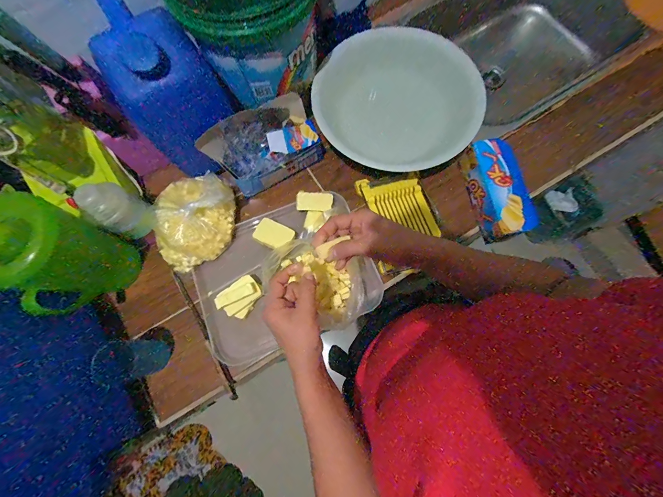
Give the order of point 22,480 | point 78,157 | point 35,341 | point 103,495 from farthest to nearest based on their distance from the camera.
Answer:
point 78,157 > point 35,341 > point 103,495 > point 22,480

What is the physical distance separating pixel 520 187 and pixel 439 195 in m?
0.133

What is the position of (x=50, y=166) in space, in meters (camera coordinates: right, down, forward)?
(-0.457, -0.135, 0.461)

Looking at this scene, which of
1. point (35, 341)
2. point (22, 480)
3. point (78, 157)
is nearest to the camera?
point (22, 480)

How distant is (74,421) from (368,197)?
575 millimetres

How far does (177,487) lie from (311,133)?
24.98 inches

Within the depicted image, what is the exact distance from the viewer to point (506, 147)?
1.676 ft

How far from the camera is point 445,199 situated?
0.555 meters

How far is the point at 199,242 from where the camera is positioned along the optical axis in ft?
1.638

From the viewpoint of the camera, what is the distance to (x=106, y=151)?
0.516 metres

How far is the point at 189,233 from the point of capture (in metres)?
0.489

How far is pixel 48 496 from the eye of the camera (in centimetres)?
34.4

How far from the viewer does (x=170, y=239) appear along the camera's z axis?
47.9 cm

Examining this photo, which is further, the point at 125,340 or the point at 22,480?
the point at 125,340

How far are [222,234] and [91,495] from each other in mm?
395

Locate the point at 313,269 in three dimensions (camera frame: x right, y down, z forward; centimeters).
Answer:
(-2.9, 3.4, 46.6)

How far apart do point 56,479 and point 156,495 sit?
0.438 feet

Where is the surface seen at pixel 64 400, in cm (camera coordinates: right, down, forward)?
(-38.5, 21.9, 40.9)

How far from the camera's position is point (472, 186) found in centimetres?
52.6

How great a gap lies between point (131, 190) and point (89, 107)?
0.158m

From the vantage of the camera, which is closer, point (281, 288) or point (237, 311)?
point (281, 288)

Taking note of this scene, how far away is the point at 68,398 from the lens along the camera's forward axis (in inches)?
16.22

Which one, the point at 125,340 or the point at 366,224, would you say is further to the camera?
the point at 125,340
